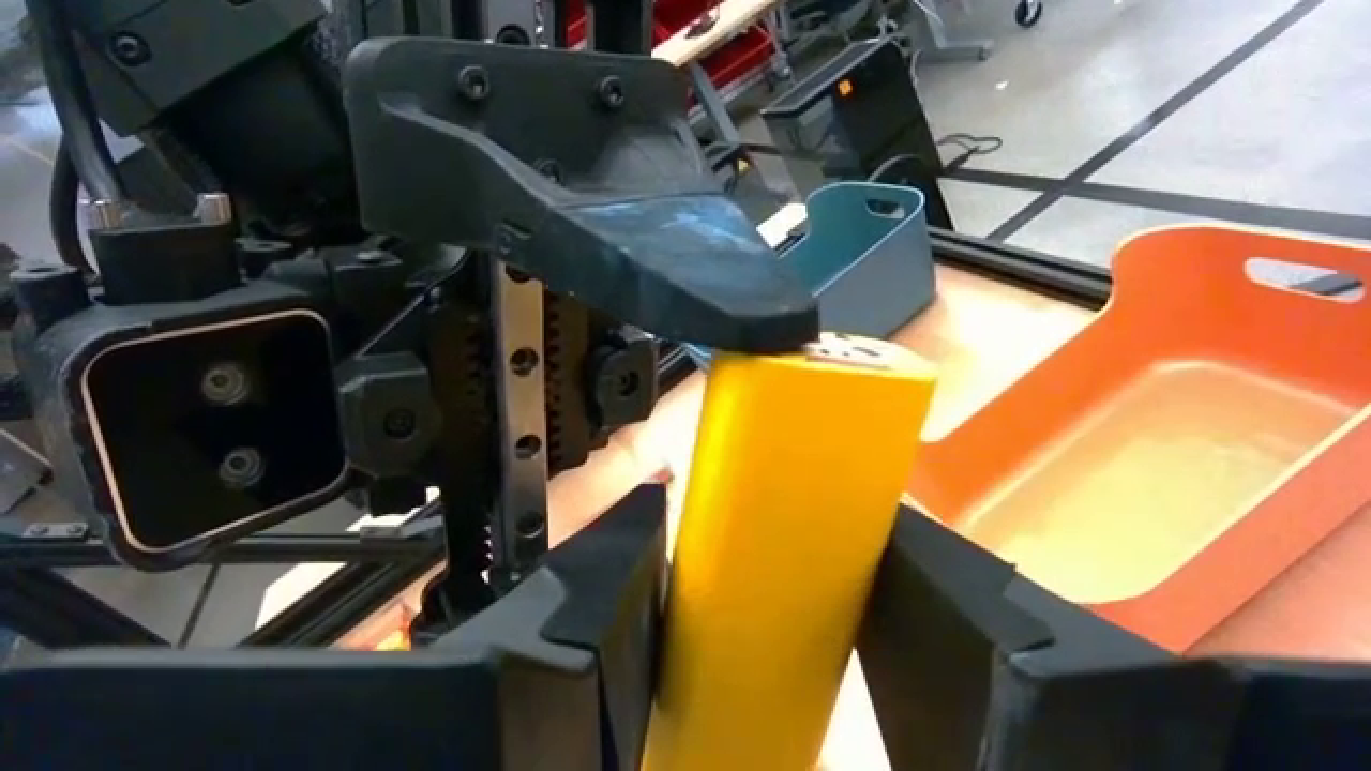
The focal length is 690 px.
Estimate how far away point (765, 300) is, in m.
0.073
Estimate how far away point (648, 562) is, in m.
0.079
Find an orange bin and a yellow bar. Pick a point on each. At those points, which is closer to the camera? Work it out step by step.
Orange bin: at (1159, 467), depth ≈ 33.3 cm
Yellow bar: at (810, 418), depth ≈ 7.3 cm
Compare the depths: 7.3 < 33.3
Answer: yellow bar
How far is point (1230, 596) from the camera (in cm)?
25.7
